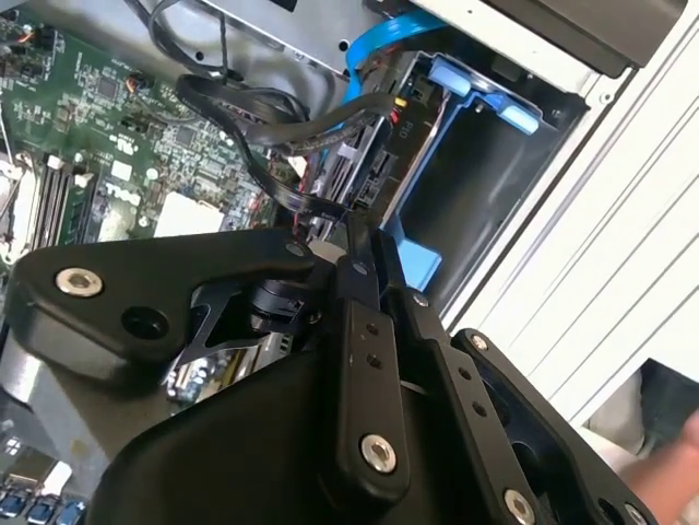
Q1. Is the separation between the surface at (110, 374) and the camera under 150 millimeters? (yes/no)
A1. Yes

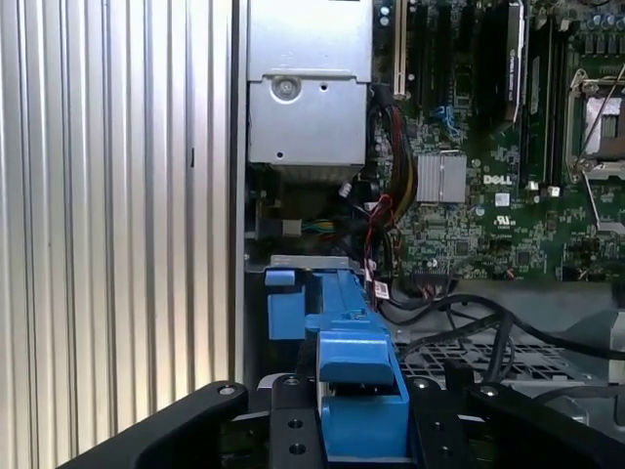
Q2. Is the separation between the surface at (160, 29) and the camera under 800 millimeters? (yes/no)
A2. Yes

